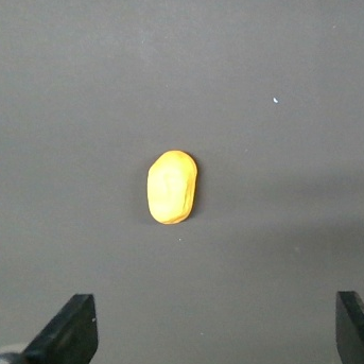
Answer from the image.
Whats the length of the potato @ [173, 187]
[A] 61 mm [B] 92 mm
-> [B] 92 mm
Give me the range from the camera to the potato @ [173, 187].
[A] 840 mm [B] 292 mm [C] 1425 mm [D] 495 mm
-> [D] 495 mm
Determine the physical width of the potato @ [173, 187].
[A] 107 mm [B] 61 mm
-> [B] 61 mm
